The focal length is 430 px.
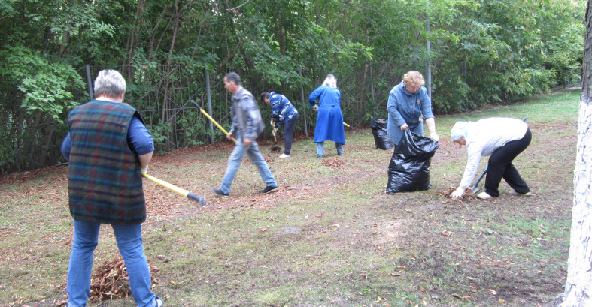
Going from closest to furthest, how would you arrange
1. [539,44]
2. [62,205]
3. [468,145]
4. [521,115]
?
[468,145], [62,205], [521,115], [539,44]

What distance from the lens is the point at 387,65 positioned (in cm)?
1476

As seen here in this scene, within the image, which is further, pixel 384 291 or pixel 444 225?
pixel 444 225

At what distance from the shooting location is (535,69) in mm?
20067

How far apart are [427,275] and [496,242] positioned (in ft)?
3.37

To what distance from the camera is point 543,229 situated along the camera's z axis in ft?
14.1

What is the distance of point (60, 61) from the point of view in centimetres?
756

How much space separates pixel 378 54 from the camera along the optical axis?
14.0 m

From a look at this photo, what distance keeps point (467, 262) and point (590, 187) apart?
1287 millimetres

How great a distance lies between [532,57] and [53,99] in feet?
68.4

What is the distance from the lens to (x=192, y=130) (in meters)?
10.7

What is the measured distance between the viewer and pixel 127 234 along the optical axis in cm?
277

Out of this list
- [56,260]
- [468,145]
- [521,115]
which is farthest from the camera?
[521,115]

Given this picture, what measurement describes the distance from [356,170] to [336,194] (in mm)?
1786

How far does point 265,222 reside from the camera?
484cm

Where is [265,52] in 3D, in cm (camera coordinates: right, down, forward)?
(-73, -244, 1031)

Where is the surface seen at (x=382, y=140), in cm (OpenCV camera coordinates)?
(202, -30, 997)

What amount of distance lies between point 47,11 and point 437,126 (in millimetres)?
11473

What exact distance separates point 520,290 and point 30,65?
24.7 ft

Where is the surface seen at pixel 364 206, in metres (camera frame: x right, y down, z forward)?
(0.85, 0.67, 5.31)

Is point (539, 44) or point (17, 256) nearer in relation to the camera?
point (17, 256)

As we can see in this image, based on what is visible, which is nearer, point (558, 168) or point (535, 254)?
point (535, 254)

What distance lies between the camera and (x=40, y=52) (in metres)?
7.37
